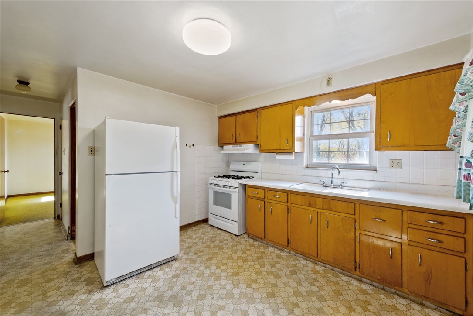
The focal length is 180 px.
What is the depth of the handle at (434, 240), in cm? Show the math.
Edges: (425, 238), (443, 242)
Physical size ≈ 15.6 cm
Size in pixels = √((443 − 425)² + (242 − 238)²) = 18 px
Depth = focal length × physical size ÷ size in pixels = 180 × 15.6 ÷ 18 = 156.0 cm
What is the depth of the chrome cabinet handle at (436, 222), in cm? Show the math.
Edges: (425, 221), (444, 223)
Physical size ≈ 15.7 cm
Size in pixels = √((444 − 425)² + (223 − 221)²) = 19 px
Depth = focal length × physical size ÷ size in pixels = 180 × 15.7 ÷ 19 = 148.7 cm
